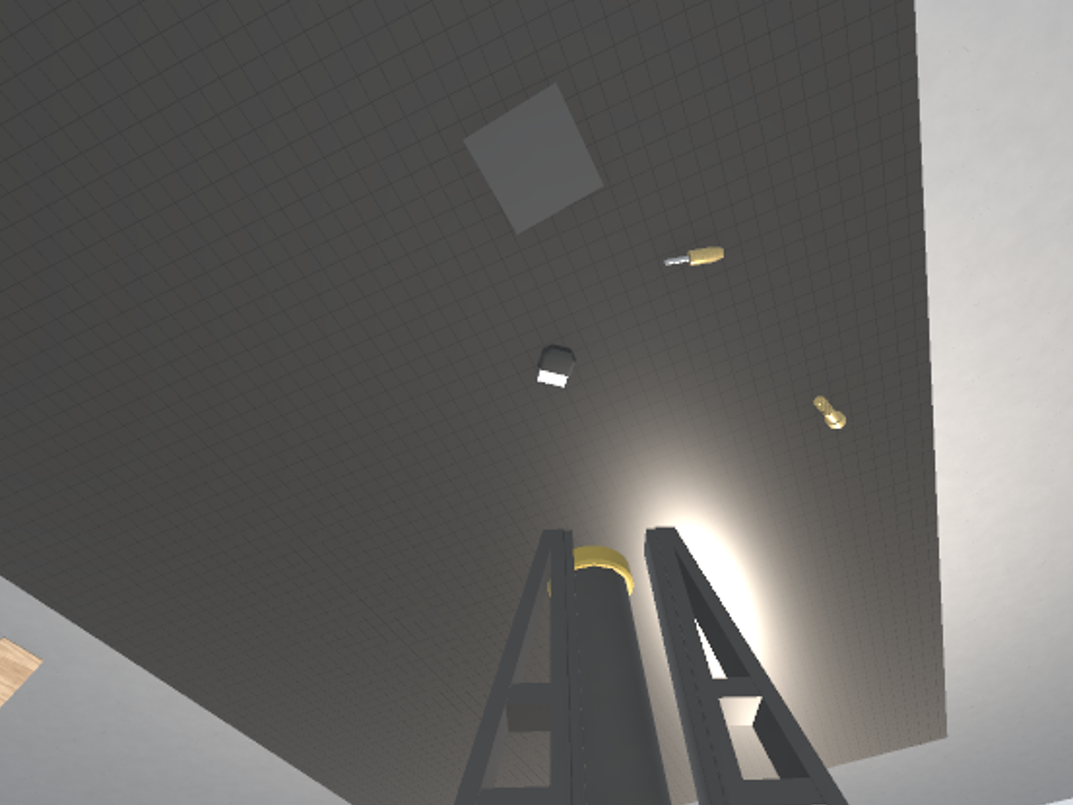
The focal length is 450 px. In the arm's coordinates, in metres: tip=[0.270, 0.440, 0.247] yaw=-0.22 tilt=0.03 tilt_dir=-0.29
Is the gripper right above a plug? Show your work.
Plug: at (555, 365)
Spot straight below the gripper: (555, 242)
Gap right in the image ≈ -0.001 m
Gap up in the image ≈ -0.095 m
Image right, in the arm's axes = (cos(yaw), sin(yaw)) = (cos(-0.22), sin(-0.22)) = (0.976, -0.218)
Image up, in the arm's axes = (-sin(yaw), cos(yaw)) = (0.218, 0.976)
Move = gap right × image right + gap up × image up = -0.001 × (0.976, -0.218) + (-0.095) × (0.218, 0.976) = (-0.022, -0.093) m
Goal = tip + move = (0.270, 0.440) + (-0.022, -0.093) = (0.248, 0.347) m
Distance to move = √((-0.022)² + (-0.093)²) = 0.096 m
Lined up (within 0.02 m)? 0.096 ≥ 0.02, so no
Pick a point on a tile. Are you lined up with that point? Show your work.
Tile: at (534, 160)
Spot straight below the gripper: (555, 242)
Gap right in the image ≈ -0.014 m
Gap up in the image ≈ 0.054 m
Image right, in the arm's axes = (cos(yaw), sin(yaw)) = (cos(-0.22), sin(-0.22)) = (0.976, -0.218)
Image up, in the arm's axes = (-sin(yaw), cos(yaw)) = (0.218, 0.976)
Move = gap right × image right + gap up × image up = -0.014 × (0.976, -0.218) + 0.054 × (0.218, 0.976) = (-0.002, 0.056) m
Goal = tip + move = (0.270, 0.440) + (-0.002, 0.056) = (0.268, 0.496) m
Distance to move = √((-0.002)² + 0.056²) = 0.056 m
Lined up (within 0.02 m)? 0.056 ≥ 0.02, so no
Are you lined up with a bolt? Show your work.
Bolt: at (829, 414)
Spot straight below the gripper: (555, 242)
Gap right in the image ≈ 0.240 m
Gap up in the image ≈ -0.151 m
Image right, in the arm's axes = (cos(yaw), sin(yaw)) = (cos(-0.22), sin(-0.22)) = (0.976, -0.218)
Image up, in the arm's axes = (-sin(yaw), cos(yaw)) = (0.218, 0.976)
Move = gap right × image right + gap up × image up = 0.240 × (0.976, -0.218) + (-0.151) × (0.218, 0.976) = (0.201, -0.200) m
Goal = tip + move = (0.270, 0.440) + (0.201, -0.200) = (0.471, 0.240) m
Distance to move = √(0.201² + (-0.200)²) = 0.284 m
Lined up (within 0.02 m)? 0.284 ≥ 0.02, so no
